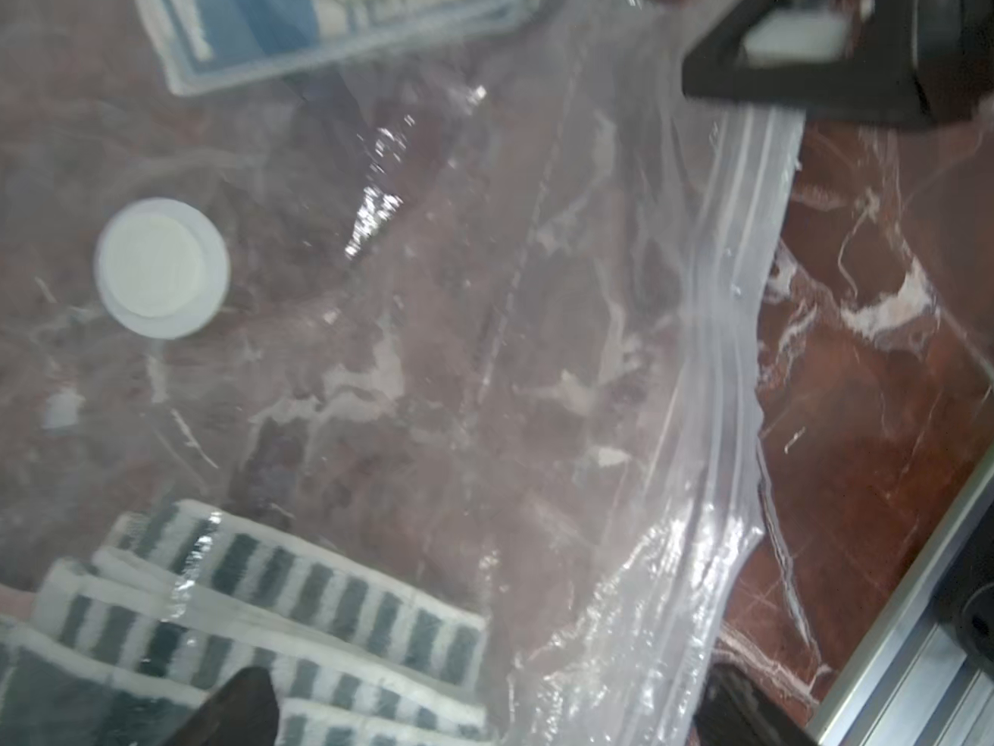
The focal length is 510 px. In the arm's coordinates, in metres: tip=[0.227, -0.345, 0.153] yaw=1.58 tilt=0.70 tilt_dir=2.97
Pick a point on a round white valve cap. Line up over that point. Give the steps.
Round white valve cap: pixel (161, 268)
Where the gripper would land: (441, 593)
Gap right in the image ≈ -0.133 m
Gap up in the image ≈ 0.136 m
Image right, in the arm's axes = (cos(yaw), sin(yaw)) = (cos(1.58), sin(1.58)) = (-0.009, 1.000)
Image up, in the arm's axes = (-sin(yaw), cos(yaw)) = (-1.000, -0.009)
Move = gap right × image right + gap up × image up = -0.133 × (-0.009, 1.000) + 0.136 × (-1.000, -0.009) = (-0.135, -0.134) m
Target = tip + move = (0.227, -0.345) + (-0.135, -0.134) = (0.092, -0.479) m
Length of the move = √((-0.135)² + (-0.134)²) = 0.190 m
Lined up to begin with (within 0.02 m)? 0.190 ≥ 0.02, so no
